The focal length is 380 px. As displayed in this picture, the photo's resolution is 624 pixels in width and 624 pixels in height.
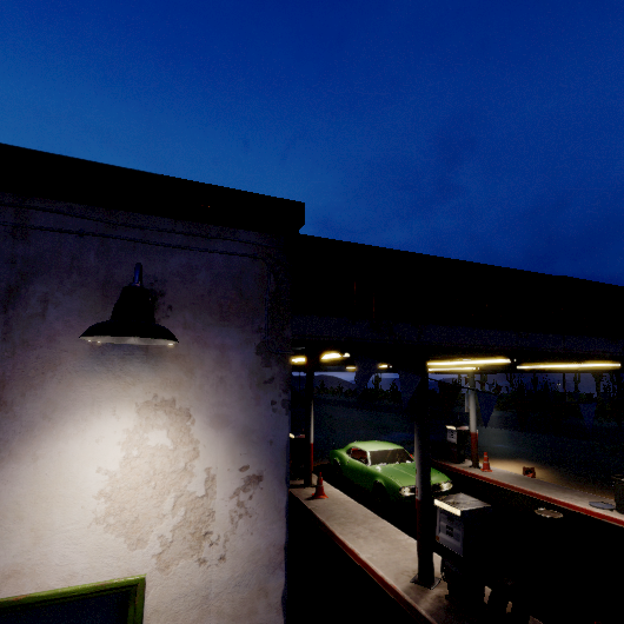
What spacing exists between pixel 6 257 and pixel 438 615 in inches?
273

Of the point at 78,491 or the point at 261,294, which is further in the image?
the point at 261,294

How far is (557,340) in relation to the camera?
3.85 m

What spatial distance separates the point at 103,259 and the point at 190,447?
133cm

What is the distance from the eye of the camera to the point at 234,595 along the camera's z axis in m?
2.40

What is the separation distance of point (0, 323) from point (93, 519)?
49.5 inches

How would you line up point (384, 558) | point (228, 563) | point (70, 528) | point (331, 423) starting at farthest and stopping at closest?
point (331, 423)
point (384, 558)
point (228, 563)
point (70, 528)

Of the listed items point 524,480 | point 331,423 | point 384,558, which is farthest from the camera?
point 331,423

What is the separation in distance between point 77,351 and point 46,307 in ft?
1.02

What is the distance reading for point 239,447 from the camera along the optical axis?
256cm

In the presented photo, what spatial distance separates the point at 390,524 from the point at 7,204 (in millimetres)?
9618

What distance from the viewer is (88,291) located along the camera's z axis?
2394 millimetres

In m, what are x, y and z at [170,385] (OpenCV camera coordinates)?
(-0.92, 0.48, 2.47)

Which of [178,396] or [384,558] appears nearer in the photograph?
[178,396]

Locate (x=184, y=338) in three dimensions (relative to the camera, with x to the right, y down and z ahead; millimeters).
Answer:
(-854, 183, 2549)

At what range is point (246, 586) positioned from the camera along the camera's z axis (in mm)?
2433

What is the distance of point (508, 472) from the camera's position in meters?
14.1

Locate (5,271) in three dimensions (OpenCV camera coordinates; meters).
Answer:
(-1.79, -0.23, 2.26)

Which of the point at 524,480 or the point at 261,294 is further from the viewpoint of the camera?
the point at 524,480

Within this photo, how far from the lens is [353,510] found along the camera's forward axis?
32.7 ft

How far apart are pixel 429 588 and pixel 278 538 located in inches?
208

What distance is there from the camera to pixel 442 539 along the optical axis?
19.6 ft

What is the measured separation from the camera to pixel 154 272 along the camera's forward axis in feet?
8.37
